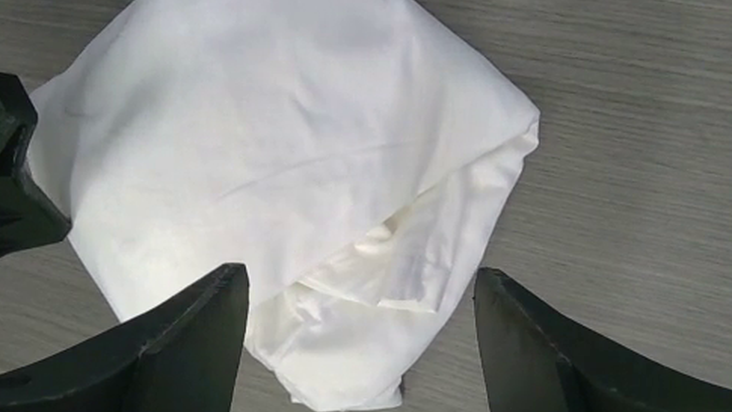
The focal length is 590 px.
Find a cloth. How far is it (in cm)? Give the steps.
Location: (273, 115)
Opposite edges: (104, 31), (454, 305)
Size in the image = sqrt((454 - 104)**2 + (305 - 31)**2) = 444 px
Actual size ~ 22.4 cm
Depth = focal length * actual size / size in the image = 590 * 22.4 / 444 = 29.8 cm
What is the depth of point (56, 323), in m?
0.38
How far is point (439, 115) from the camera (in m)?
0.28
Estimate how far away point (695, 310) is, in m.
0.29
